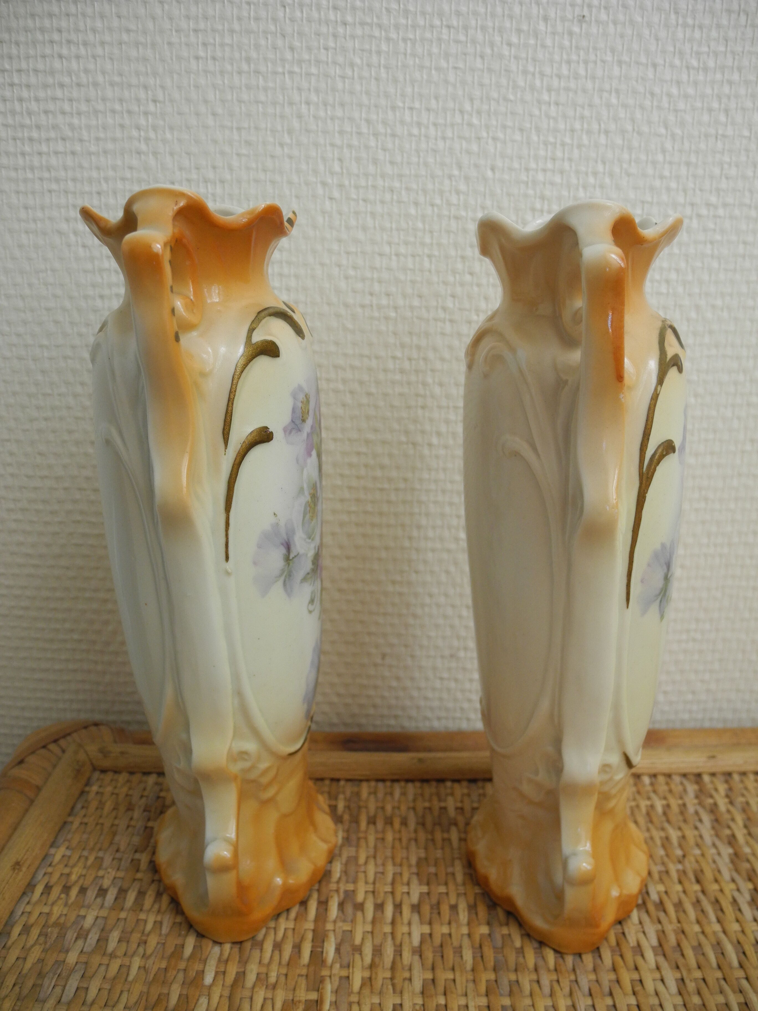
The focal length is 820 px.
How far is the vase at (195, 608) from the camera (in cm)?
30.6
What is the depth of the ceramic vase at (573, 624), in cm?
30.4
